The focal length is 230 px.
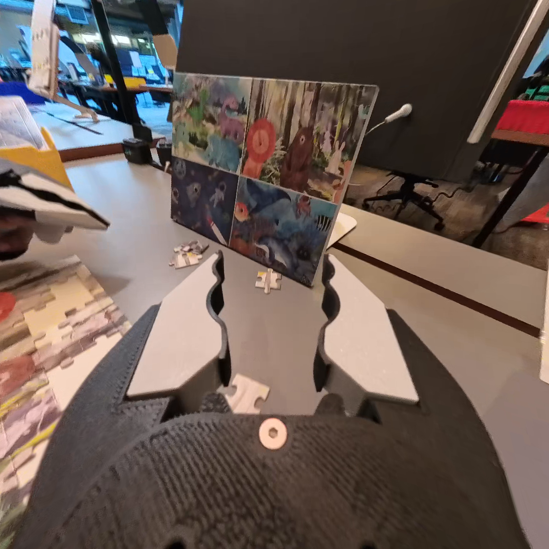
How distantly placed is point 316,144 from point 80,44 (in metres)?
6.069

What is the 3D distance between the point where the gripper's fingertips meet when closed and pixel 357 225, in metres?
0.351

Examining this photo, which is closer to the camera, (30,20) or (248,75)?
(248,75)

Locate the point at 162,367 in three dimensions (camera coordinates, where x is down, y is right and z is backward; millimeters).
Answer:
(27, -33, -67)

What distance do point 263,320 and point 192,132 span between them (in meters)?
0.306

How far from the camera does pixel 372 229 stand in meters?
0.443

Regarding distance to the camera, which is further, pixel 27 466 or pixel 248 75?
pixel 248 75

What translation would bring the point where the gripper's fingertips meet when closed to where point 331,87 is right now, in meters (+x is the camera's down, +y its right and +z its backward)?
(-0.176, 0.058, -0.082)

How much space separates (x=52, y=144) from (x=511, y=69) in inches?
26.91

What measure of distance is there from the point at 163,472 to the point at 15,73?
19.528ft

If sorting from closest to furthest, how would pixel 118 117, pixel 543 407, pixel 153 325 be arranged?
pixel 153 325 < pixel 543 407 < pixel 118 117

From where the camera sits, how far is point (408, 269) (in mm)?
351

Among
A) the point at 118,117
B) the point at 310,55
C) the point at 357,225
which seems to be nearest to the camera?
the point at 310,55

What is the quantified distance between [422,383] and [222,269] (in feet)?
0.324

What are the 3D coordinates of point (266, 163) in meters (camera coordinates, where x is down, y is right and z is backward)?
(-0.144, -0.010, -0.300)

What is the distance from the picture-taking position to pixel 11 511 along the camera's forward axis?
145 millimetres

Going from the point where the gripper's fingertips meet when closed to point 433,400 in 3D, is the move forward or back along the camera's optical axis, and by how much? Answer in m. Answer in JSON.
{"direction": "back", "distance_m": 0.093}

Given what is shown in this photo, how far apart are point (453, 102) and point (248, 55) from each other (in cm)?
26.3

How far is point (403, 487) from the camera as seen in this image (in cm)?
4.3

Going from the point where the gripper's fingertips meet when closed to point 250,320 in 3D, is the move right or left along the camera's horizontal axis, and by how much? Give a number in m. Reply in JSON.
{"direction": "left", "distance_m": 0.028}

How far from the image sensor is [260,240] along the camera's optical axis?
33.7 cm

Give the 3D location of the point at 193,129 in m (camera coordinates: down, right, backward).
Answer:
(-0.220, -0.123, -0.350)

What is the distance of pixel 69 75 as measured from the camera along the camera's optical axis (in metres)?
3.857

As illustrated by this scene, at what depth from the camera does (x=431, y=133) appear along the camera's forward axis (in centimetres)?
22.9

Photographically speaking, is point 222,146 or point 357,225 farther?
point 357,225

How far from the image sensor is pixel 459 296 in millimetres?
311

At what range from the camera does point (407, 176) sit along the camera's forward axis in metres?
1.851
